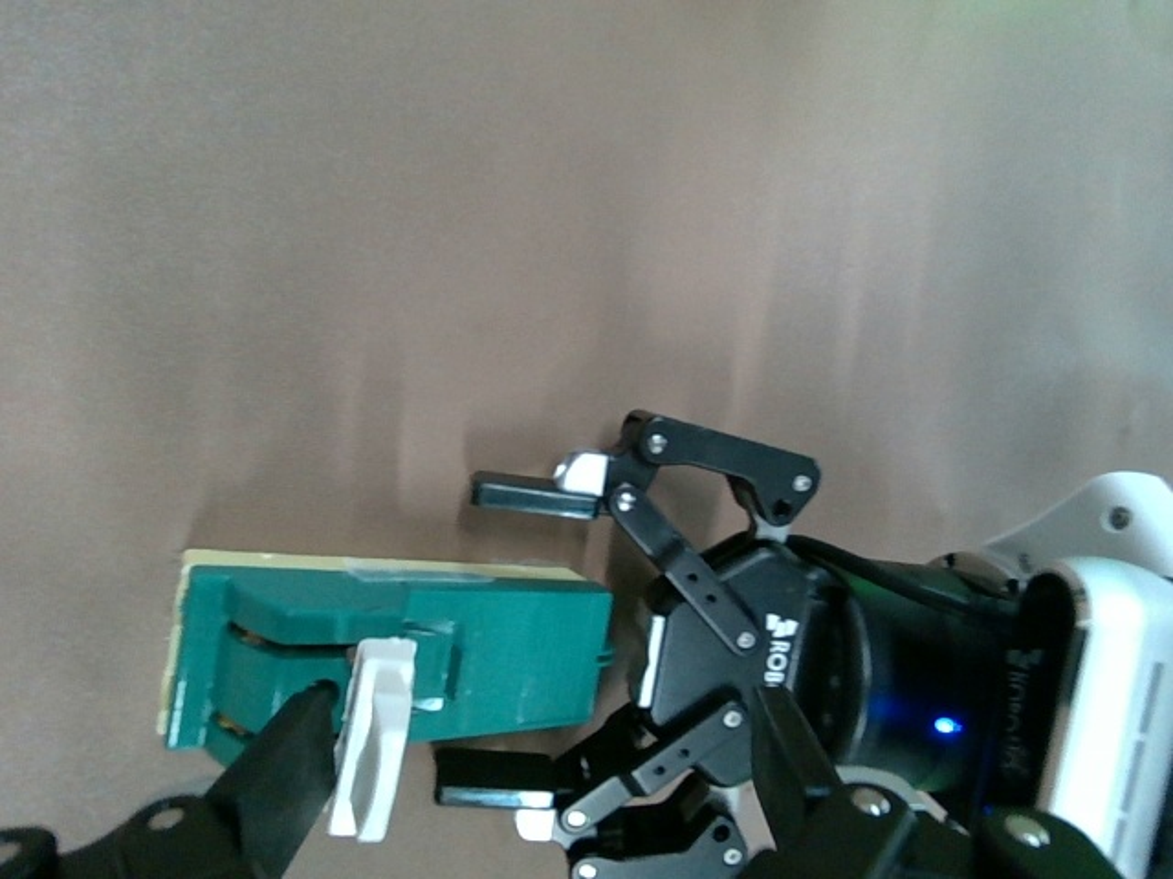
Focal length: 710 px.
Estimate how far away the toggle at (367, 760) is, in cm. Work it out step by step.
Actual size ≈ 3.8 cm
Opposite edges: (352, 837), (392, 637)
Size in pixels = √((392 − 352)² + (837 − 637)²) = 204 px
Distance = focal length × actual size / size in pixels = 710 × 3.8 / 204 = 13.2 cm
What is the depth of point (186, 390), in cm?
18.3
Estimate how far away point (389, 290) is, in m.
0.21
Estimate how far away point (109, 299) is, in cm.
17.2
